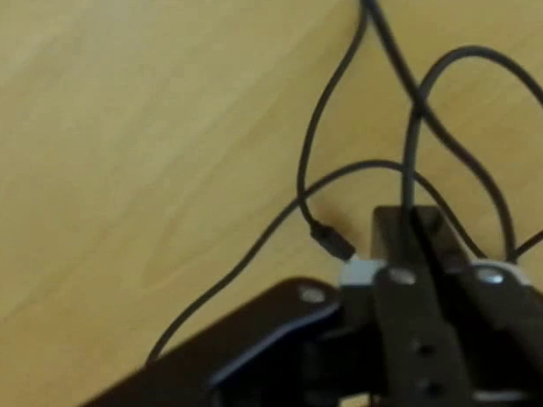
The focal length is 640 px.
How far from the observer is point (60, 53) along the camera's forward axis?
0.938 ft

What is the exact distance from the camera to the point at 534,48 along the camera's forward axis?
26.4 centimetres

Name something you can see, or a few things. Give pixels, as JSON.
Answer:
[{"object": "thin black cable", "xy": [369, 2]}]

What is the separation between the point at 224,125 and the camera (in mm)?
288

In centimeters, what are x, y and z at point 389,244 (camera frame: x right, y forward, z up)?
(2.7, 14.6, -0.9)

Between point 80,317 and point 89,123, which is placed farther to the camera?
point 80,317

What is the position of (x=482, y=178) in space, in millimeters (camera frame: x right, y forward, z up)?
(94, 284, 11)

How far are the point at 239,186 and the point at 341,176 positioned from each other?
4.7cm

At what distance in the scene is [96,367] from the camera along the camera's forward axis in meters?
0.335

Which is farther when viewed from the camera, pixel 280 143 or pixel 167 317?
pixel 167 317

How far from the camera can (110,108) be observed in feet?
0.956

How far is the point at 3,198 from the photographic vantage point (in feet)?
1.021

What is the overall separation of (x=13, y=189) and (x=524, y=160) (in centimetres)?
23.5

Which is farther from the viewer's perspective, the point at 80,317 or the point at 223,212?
the point at 80,317

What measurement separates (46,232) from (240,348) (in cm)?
23.4

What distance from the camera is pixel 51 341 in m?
0.333

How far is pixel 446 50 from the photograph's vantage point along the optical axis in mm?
268

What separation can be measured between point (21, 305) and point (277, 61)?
0.586 ft
